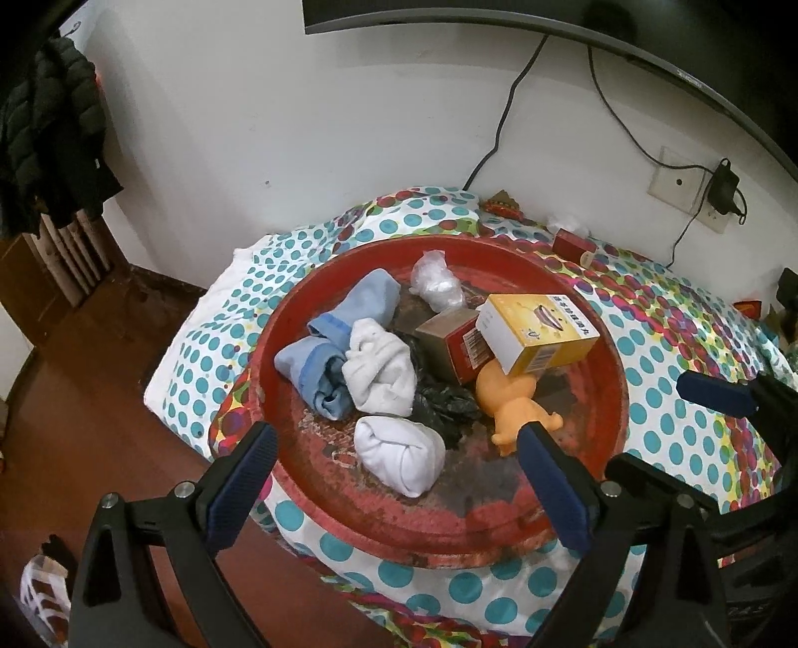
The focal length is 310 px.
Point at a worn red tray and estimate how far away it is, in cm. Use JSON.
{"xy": [449, 519], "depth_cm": 19.0}
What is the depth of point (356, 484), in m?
0.209
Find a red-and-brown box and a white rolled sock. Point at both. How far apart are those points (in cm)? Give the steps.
Red-and-brown box: pixel (449, 339), depth ≈ 22.0 cm
White rolled sock: pixel (399, 456), depth ≈ 17.7 cm
Gap in the image plane ≈ 8.0 cm
Depth gap = 22.0 - 17.7 = 4.3 cm
Distance = √(gap in the image plane² + depth gap²) = √(8.0² + 4.3²) = 9.1 cm
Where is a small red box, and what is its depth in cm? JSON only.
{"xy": [571, 244], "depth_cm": 35.7}
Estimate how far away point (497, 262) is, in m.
0.337
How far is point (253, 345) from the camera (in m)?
0.426
